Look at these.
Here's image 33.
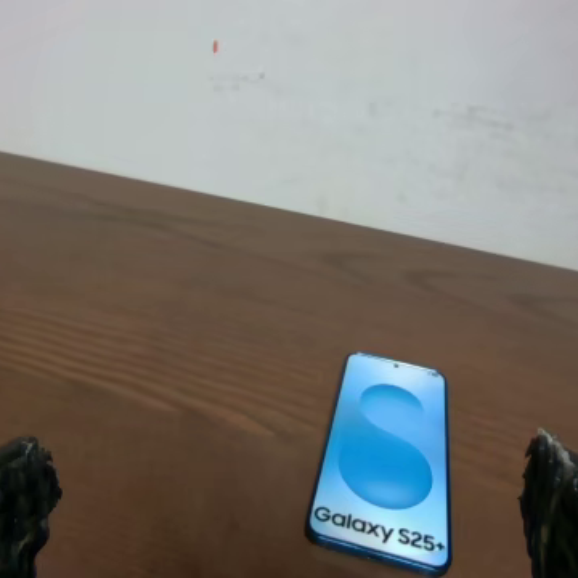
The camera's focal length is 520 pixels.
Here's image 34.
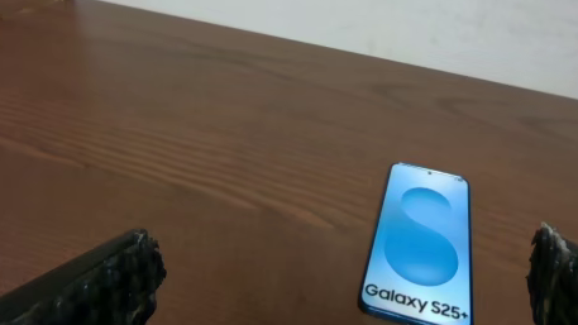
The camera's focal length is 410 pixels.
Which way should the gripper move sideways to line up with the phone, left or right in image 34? Right.
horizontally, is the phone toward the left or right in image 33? Right.
